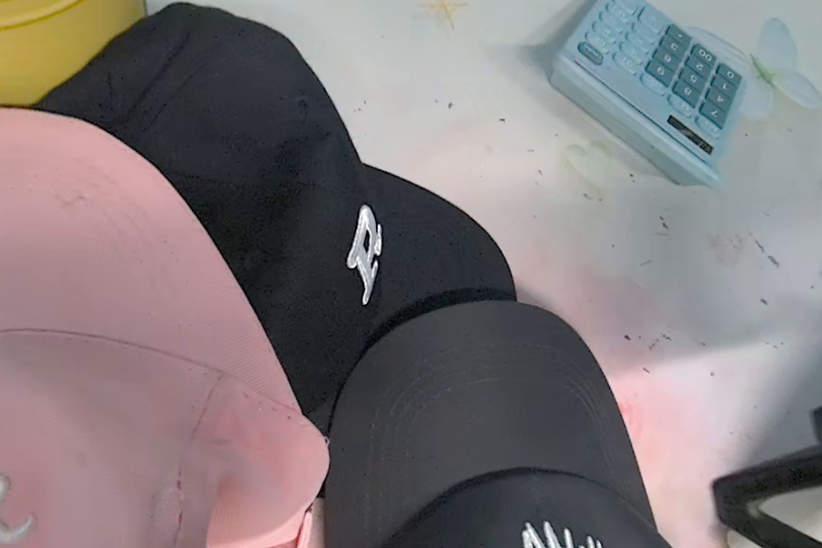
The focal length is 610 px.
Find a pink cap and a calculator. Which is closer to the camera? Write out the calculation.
Pink cap: at (86, 471), depth ≈ 17.5 cm
Calculator: at (656, 76), depth ≈ 40.1 cm
Depths: 17.5 < 40.1
Closer to the camera: pink cap
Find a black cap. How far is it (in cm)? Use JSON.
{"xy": [347, 248], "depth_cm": 24.8}
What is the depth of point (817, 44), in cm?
50.0
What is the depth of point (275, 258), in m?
0.225
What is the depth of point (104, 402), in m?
0.186
